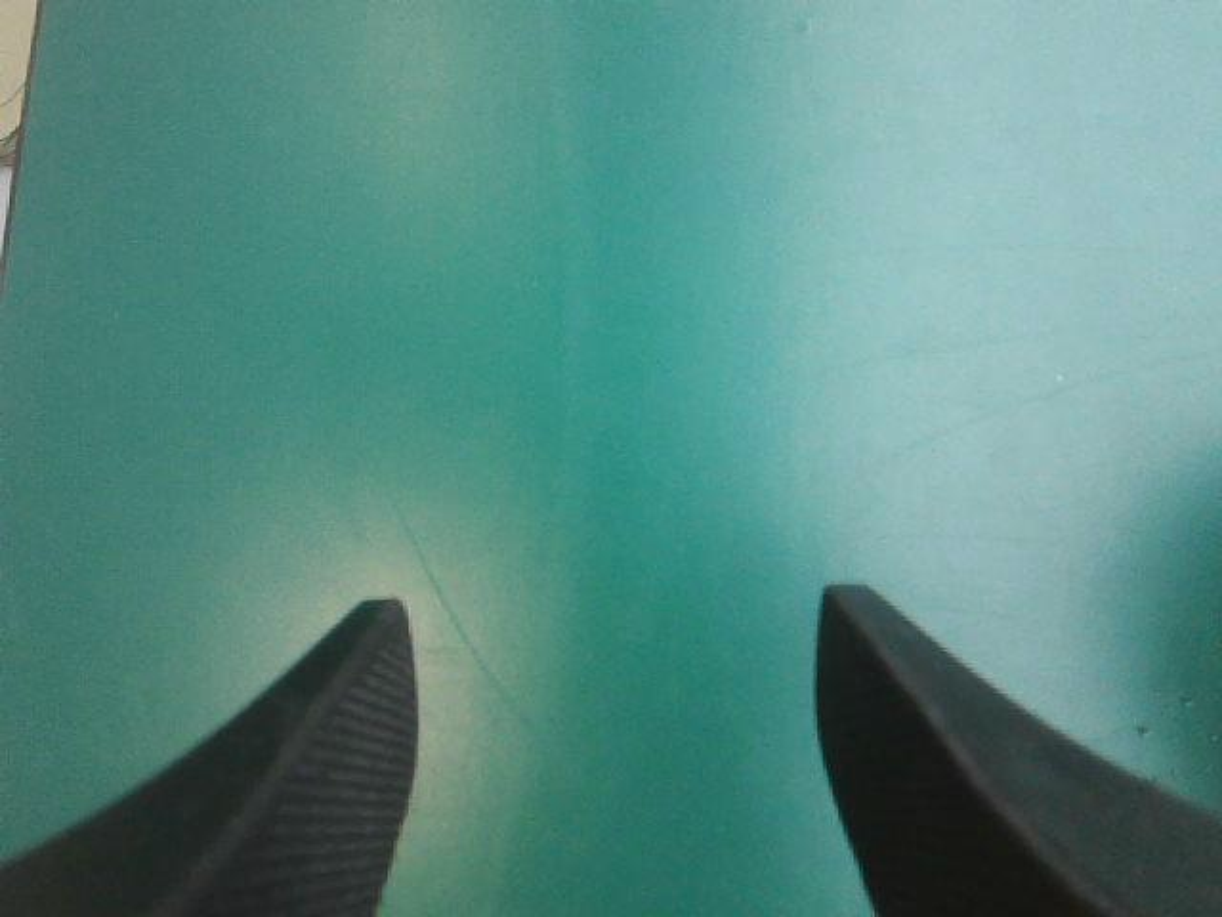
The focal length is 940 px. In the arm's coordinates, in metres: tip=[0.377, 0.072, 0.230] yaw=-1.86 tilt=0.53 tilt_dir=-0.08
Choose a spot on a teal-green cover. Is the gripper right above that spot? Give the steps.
Teal-green cover: at (611, 287)
Going straight down, the gripper lands at: (678, 600)
Offset right in the picture ~ -0.016 m
Offset up in the picture ~ 0.092 m
Picture right, in the arm's axes = (cos(yaw), sin(yaw)) = (cos(-1.86), sin(-1.86)) = (-0.285, -0.958)
Picture up, in the arm's axes = (-sin(yaw), cos(yaw)) = (0.958, -0.285)
Move = offset right * picture right + offset up * picture up = -0.016 * (-0.285, -0.958) + 0.092 * (0.958, -0.285) = (0.093, -0.011) m
Target = tip + move = (0.377, 0.072) + (0.093, -0.011) = (0.470, 0.061) m
Length of the move = sqrt(0.093**2 + (-0.011)**2) = 0.094 m
Lined up (within 0.02 m)? 0.094 >= 0.02, so no
